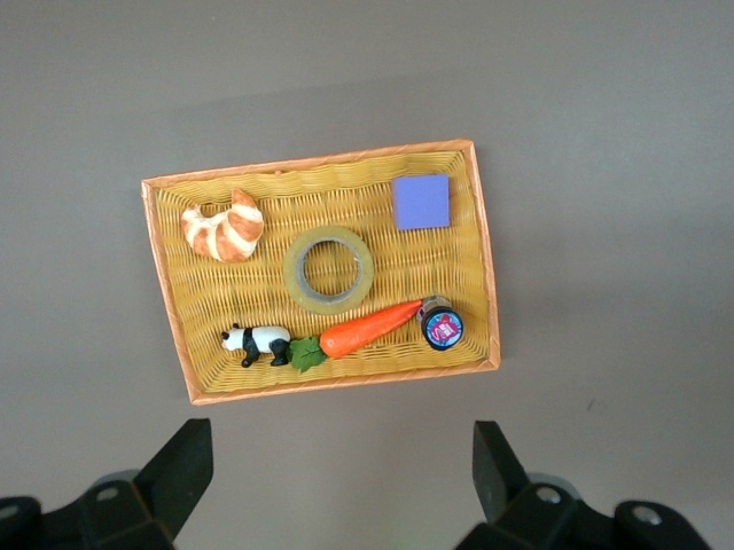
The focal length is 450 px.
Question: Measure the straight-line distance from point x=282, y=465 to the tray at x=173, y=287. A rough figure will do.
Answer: 30 centimetres.

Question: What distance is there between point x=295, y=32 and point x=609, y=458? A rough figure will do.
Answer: 73 centimetres.

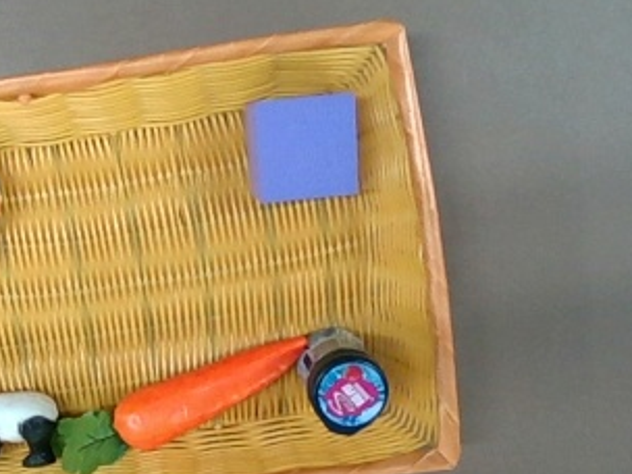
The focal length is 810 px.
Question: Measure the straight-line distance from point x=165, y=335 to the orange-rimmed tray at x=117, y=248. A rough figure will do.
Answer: 7 centimetres.

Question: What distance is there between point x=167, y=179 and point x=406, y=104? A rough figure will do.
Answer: 16 centimetres.

